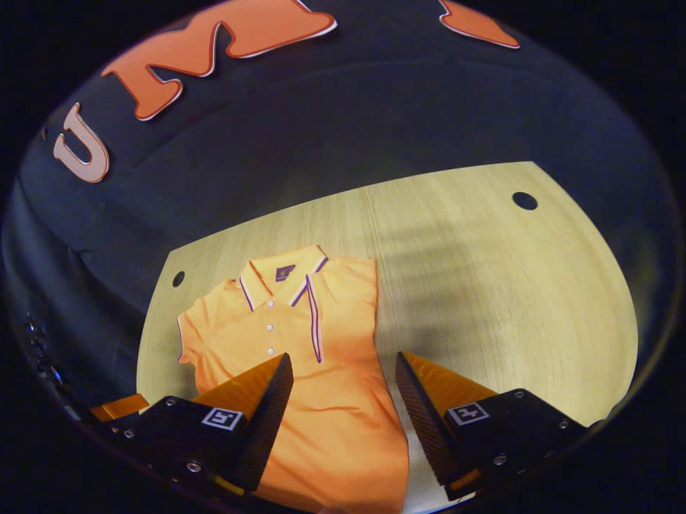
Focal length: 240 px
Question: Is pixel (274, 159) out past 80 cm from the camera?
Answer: nope

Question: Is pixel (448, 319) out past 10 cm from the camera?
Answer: yep

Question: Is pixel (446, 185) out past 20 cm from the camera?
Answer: yep

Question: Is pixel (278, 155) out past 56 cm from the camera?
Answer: nope

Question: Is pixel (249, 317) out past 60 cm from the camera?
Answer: nope

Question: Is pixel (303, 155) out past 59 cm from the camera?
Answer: nope

